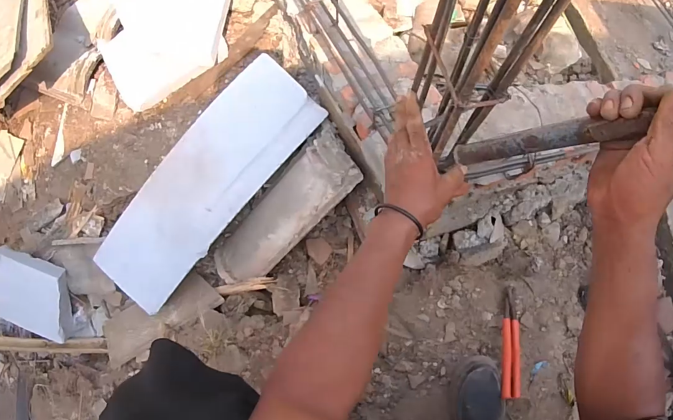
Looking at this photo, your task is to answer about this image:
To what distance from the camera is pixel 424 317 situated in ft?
2.297

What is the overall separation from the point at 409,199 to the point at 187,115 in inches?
24.37

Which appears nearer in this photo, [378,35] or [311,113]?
[378,35]

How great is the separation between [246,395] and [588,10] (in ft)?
3.733

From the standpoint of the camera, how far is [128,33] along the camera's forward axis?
66.4 cm

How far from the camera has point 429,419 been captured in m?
0.614

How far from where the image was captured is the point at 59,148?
2.646 ft

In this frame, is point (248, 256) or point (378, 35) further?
point (248, 256)

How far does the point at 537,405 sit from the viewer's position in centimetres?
60.2

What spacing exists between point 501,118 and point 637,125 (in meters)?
0.419

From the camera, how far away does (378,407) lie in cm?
64.6

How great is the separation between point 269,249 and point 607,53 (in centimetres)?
95.6

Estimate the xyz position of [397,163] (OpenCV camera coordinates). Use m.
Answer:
(0.074, -0.057, 0.463)

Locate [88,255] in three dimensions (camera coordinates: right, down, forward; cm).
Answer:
(-67.5, 11.2, 87.0)

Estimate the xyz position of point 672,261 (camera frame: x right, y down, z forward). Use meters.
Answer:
(0.774, 0.110, 0.627)

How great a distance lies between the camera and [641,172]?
203mm

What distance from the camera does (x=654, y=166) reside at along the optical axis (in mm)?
196

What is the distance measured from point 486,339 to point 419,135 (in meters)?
0.452

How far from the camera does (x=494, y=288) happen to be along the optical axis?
698mm

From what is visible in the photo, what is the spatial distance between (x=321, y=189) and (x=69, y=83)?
735mm
